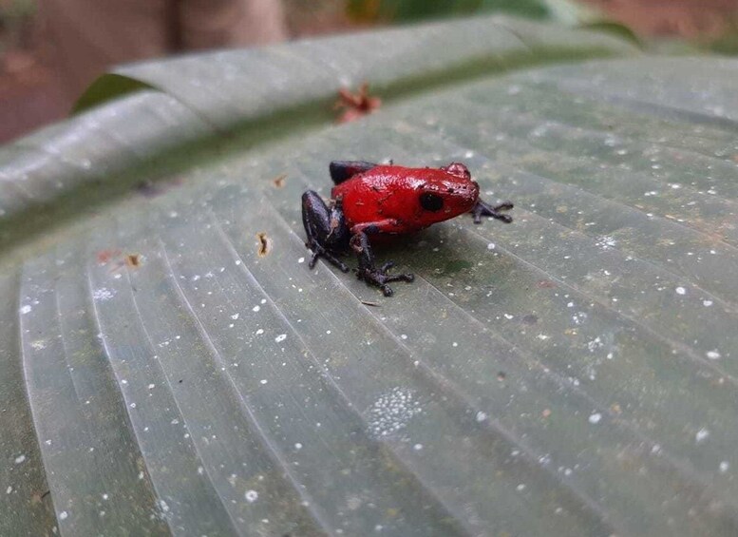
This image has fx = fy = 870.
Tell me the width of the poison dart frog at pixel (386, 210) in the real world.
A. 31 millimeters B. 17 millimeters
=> B.
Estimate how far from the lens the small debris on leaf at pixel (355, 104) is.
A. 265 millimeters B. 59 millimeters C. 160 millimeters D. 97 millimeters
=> C.
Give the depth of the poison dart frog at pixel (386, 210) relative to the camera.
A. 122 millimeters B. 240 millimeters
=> A.
